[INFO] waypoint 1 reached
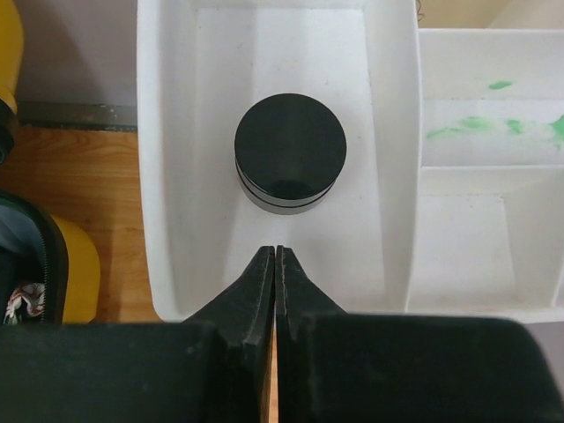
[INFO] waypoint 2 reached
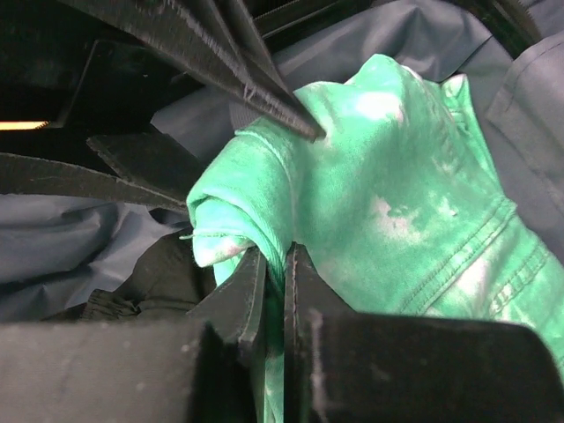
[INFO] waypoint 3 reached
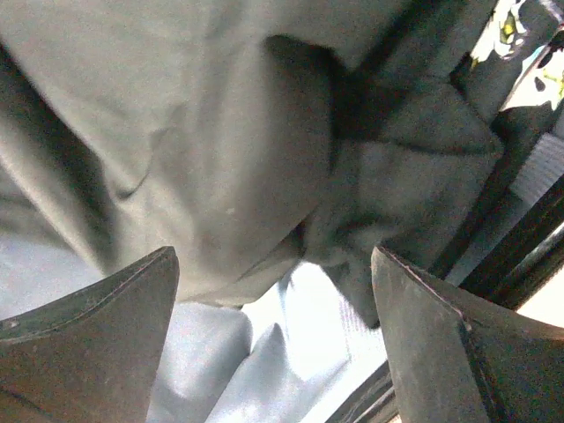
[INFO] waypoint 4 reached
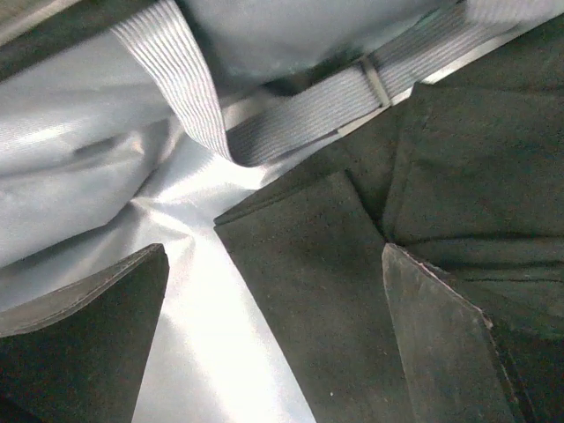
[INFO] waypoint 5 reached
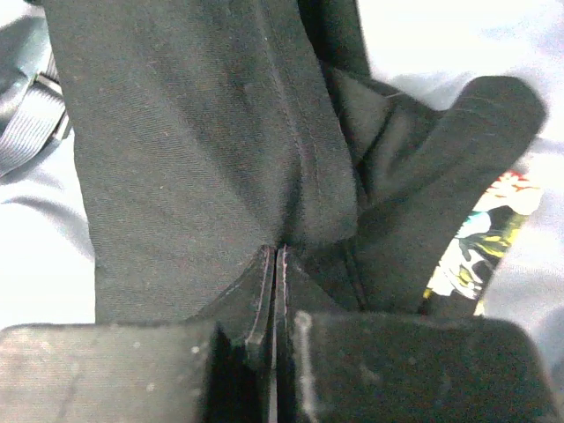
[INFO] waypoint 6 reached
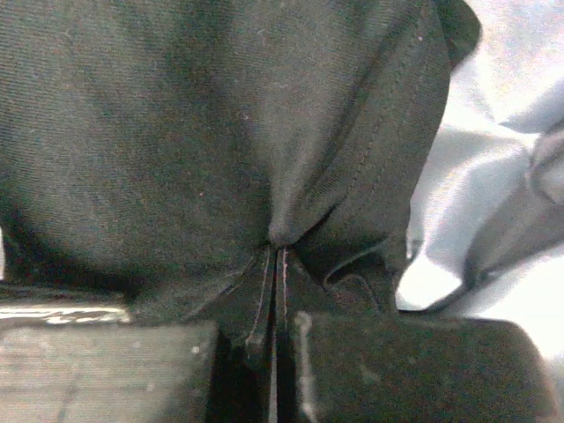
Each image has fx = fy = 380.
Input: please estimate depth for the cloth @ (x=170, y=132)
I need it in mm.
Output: 113 mm
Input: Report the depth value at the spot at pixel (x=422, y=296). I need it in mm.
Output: 168 mm
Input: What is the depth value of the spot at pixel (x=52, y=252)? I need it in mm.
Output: 117 mm
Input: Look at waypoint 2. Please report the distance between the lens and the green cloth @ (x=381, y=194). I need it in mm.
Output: 190 mm
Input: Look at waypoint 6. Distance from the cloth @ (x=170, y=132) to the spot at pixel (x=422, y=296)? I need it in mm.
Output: 126 mm
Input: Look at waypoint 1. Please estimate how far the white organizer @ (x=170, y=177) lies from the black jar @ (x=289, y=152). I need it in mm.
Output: 45 mm
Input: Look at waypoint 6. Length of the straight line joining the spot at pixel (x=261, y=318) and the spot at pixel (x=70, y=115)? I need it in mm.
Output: 76 mm
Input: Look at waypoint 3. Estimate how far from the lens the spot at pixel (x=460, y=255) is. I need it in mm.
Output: 142 mm
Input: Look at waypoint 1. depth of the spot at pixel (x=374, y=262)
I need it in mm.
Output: 169 mm
